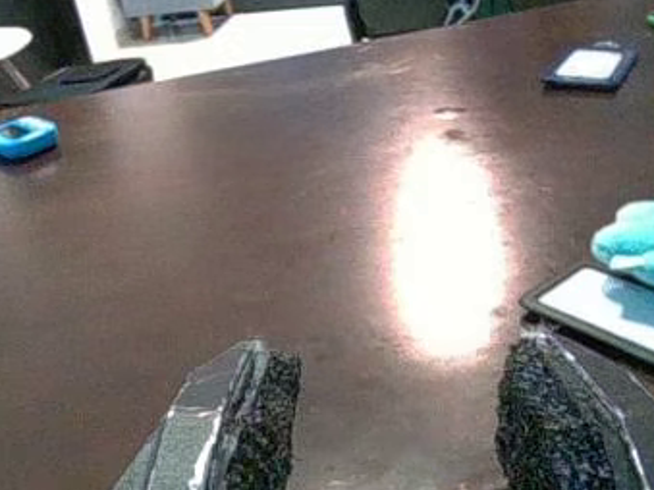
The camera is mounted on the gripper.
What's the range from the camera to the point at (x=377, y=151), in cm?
~64.2 cm.

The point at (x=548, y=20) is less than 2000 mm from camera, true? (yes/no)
Yes.

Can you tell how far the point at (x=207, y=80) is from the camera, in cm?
~90.5 cm.

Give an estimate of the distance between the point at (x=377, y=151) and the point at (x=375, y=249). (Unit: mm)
~161 mm.

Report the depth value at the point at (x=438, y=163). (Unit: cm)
~60.4 cm.

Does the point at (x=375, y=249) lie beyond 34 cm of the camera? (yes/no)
Yes.

